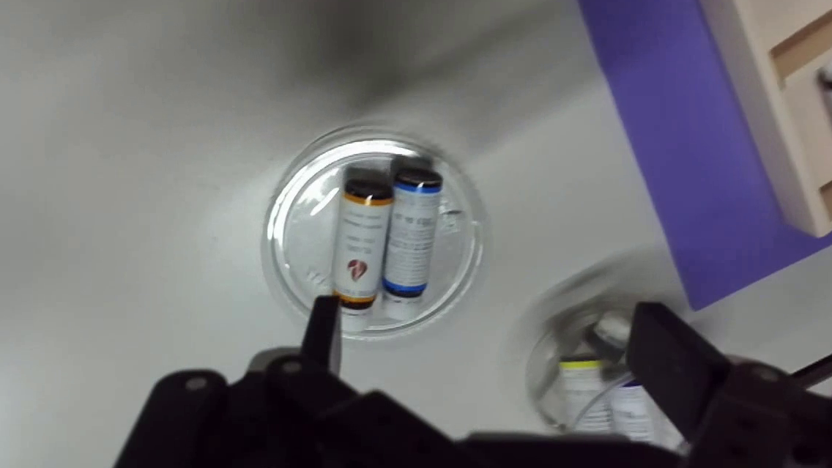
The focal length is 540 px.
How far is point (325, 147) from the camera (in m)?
0.27
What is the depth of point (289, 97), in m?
0.26
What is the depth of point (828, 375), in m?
0.36
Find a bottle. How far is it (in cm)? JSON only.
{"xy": [418, 182], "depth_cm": 25.7}
